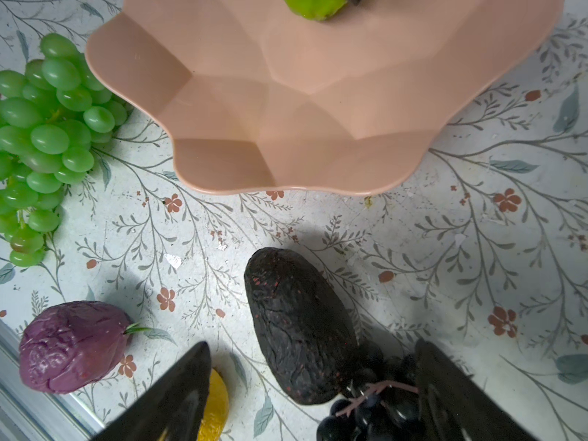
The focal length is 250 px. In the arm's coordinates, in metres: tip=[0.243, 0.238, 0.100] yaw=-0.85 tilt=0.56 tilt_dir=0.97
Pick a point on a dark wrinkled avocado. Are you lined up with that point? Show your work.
Dark wrinkled avocado: at (299, 317)
Spot straight below the gripper: (324, 320)
Offset right in the picture ≈ -0.014 m
Offset up in the picture ≈ 0.001 m
Picture right, in the arm's axes = (cos(yaw), sin(yaw)) = (cos(-0.85), sin(-0.85)) = (0.660, -0.751)
Picture up, in the arm's axes = (-sin(yaw), cos(yaw)) = (0.751, 0.660)
Move = offset right · picture right + offset up · picture up = -0.014 · (0.660, -0.751) + 0.001 · (0.751, 0.660) = (-0.008, 0.011) m
Goal = tip + move = (0.243, 0.238) + (-0.008, 0.011) = (0.235, 0.249) m
Length of the move = √((-0.008)² + 0.011²) = 0.014 m
Lined up (within 0.02 m)? 0.014 < 0.02, so yes
